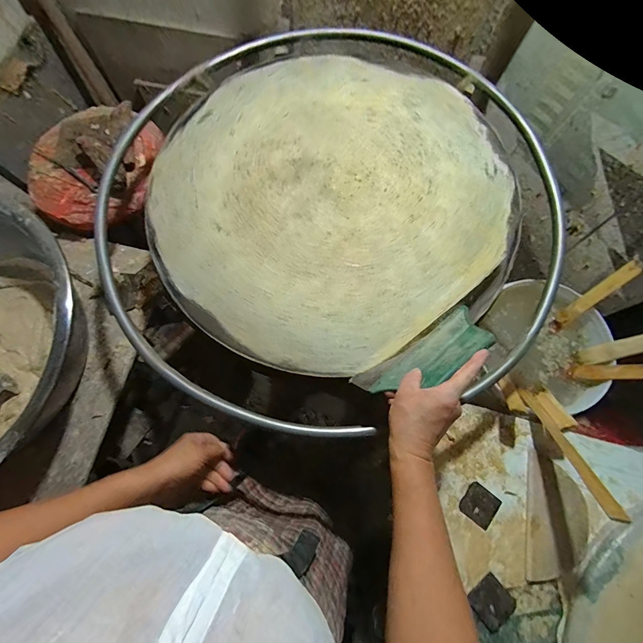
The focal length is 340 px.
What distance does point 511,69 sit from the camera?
77.2 cm

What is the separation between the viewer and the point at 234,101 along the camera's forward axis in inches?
25.29

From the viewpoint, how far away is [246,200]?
576 mm

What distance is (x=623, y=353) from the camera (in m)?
0.666

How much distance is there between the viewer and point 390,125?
62.5 centimetres

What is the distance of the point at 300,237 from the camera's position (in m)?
0.560

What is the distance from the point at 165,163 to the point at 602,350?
3.052ft

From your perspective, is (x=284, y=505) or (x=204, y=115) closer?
(x=204, y=115)

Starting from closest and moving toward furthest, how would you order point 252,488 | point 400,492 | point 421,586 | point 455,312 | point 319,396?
point 421,586, point 400,492, point 455,312, point 252,488, point 319,396

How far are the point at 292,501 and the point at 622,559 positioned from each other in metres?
0.590

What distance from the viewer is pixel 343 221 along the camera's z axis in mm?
566

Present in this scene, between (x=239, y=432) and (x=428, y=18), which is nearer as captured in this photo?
(x=428, y=18)

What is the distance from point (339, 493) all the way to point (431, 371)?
0.968m

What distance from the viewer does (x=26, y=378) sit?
69.7 centimetres

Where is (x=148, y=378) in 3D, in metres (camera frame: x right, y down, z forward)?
(-0.624, 0.204, 1.206)

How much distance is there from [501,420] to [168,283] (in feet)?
2.204

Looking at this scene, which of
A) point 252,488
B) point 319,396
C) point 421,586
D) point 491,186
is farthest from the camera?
point 319,396

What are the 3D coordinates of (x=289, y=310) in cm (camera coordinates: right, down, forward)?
(-5.1, -1.8, 52.6)

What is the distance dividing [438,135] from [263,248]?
0.387 m

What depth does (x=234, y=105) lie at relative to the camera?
2.097 feet

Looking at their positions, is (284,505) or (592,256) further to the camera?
(592,256)

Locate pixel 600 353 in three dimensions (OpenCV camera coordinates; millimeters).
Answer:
(579, 66, 696)

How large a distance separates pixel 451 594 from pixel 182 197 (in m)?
0.641
